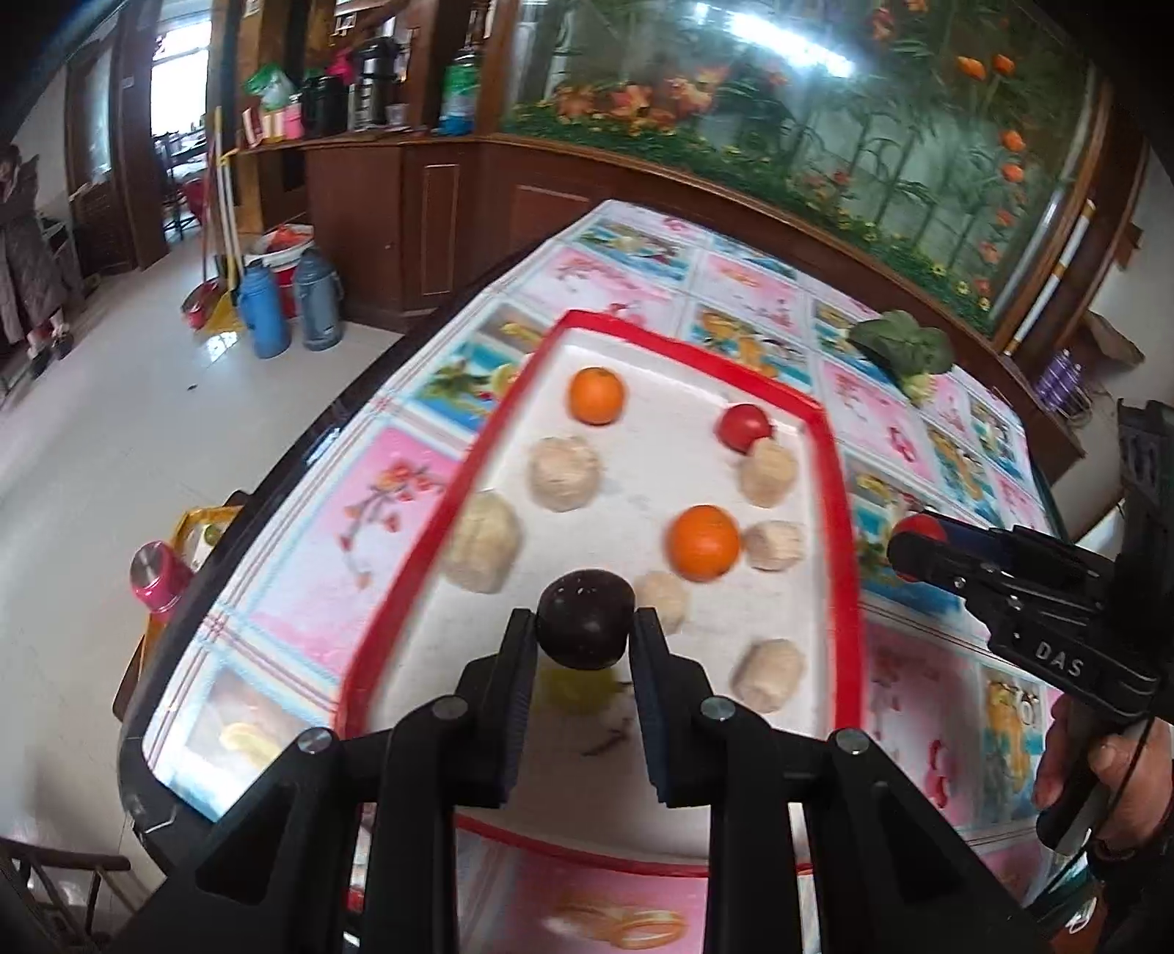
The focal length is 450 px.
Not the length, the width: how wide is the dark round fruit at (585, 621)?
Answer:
2.6 centimeters
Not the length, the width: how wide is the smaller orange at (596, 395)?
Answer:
3.5 centimeters
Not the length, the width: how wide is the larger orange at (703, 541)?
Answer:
3.7 centimeters
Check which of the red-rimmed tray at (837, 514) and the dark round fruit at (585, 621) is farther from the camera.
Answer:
the red-rimmed tray
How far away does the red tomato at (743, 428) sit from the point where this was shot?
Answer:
26.2 centimeters
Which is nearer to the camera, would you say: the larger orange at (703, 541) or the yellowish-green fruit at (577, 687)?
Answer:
the yellowish-green fruit
